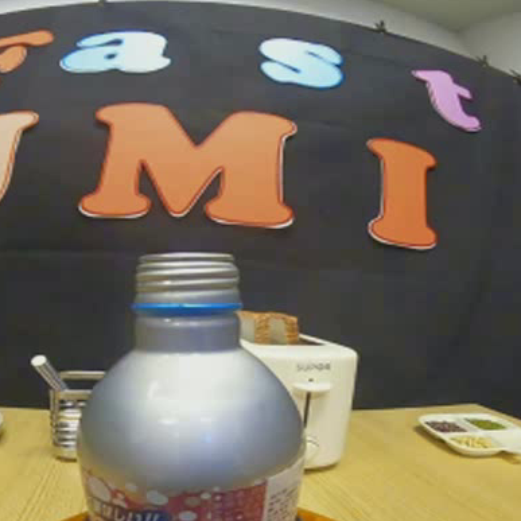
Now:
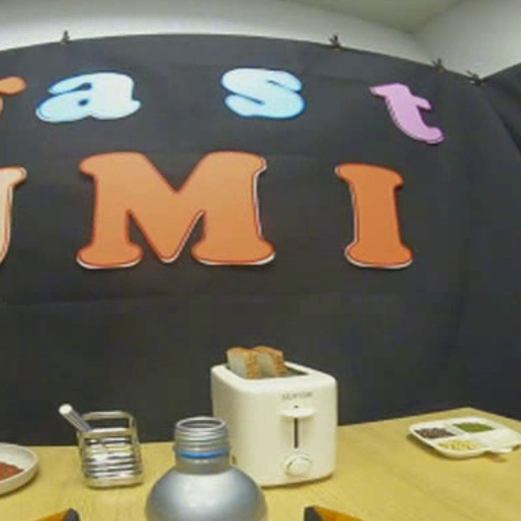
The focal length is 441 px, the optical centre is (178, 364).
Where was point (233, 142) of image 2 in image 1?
[263, 104]
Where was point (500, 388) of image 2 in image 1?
[508, 387]
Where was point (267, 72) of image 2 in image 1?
[307, 44]
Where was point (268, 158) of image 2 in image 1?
[298, 123]
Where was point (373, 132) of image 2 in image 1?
[410, 112]
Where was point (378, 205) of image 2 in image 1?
[408, 183]
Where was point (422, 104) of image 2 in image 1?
[462, 93]
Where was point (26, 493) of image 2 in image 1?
out of view
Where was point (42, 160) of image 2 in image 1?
[57, 107]
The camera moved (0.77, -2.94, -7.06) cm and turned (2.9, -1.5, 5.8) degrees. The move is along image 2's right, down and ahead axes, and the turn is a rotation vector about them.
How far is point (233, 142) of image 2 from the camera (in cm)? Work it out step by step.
In image 1: (263, 104)
Lens distortion: too large to triangulate
Estimated depth ≈ 74.1 cm
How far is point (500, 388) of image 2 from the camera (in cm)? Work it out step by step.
In image 1: (508, 387)
Lens distortion: too large to triangulate
Estimated depth ≈ 75.9 cm
